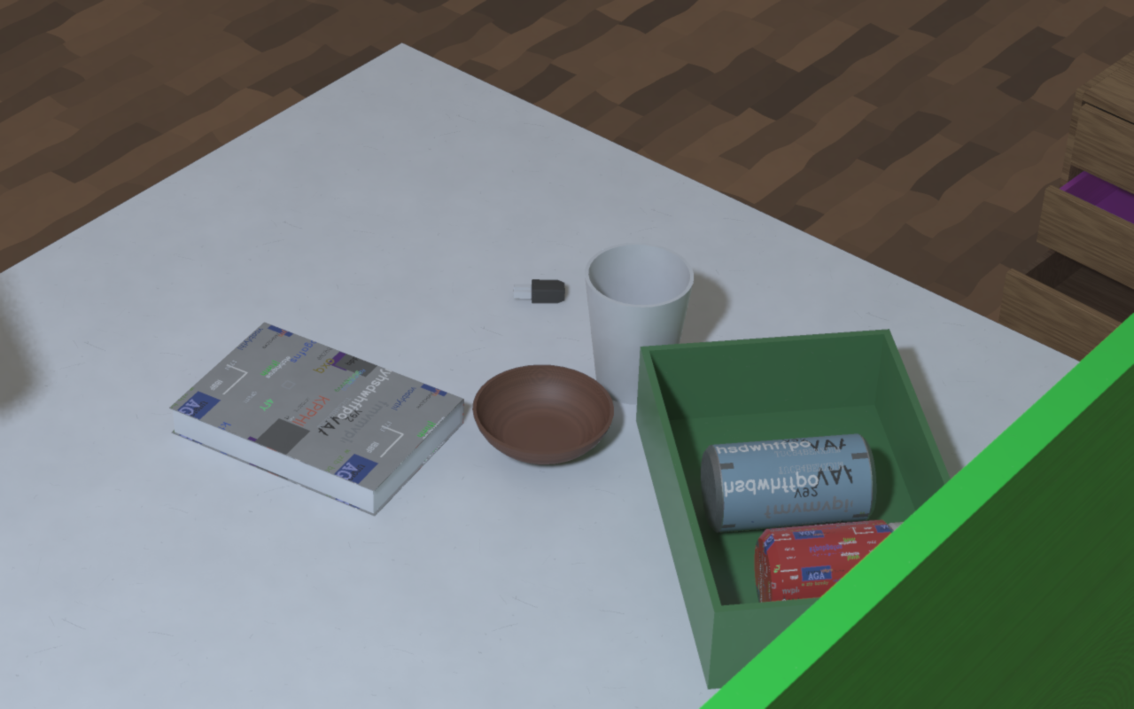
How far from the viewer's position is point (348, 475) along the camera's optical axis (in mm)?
1936

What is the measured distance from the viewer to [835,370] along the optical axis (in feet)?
6.655

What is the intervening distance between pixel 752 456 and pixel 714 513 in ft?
0.167

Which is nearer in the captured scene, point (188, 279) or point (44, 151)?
point (188, 279)

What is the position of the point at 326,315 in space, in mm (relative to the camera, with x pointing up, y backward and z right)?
(33, -2136, -201)

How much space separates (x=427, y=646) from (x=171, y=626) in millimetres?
186

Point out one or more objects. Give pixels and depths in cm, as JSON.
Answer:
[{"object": "can", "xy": [788, 483], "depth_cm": 189.4}, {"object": "cup", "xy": [633, 309], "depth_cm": 197.9}]

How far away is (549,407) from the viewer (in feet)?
6.686

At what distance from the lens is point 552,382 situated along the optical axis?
2.041 m

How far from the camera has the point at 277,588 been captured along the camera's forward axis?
1874 millimetres

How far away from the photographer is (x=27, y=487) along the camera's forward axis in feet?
6.410

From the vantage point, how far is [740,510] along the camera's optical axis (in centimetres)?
189.3

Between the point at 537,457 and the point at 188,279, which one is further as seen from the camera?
the point at 188,279

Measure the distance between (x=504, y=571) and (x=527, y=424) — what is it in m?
0.166

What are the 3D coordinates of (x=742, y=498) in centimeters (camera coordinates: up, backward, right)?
(-10.6, -189.0, 13.0)

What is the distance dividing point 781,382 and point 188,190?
1.930 feet

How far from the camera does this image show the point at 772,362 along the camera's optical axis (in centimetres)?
201.3

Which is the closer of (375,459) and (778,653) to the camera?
(778,653)
